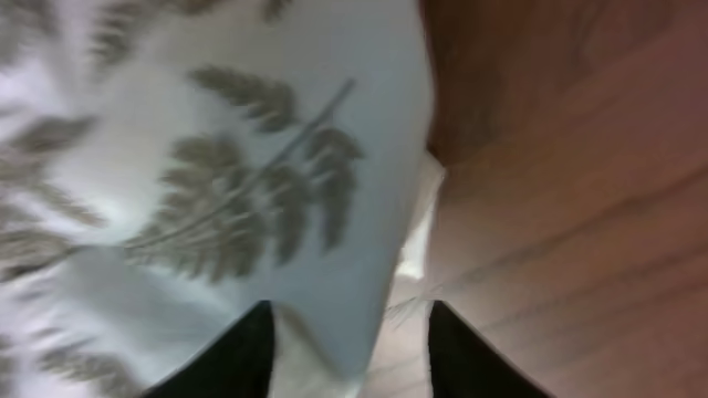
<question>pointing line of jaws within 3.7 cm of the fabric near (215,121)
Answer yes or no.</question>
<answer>no</answer>
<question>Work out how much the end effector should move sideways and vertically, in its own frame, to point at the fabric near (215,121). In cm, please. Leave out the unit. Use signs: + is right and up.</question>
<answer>[-4.9, 4.3]</answer>
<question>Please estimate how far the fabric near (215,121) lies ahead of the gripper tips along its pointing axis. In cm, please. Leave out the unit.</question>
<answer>5.5</answer>
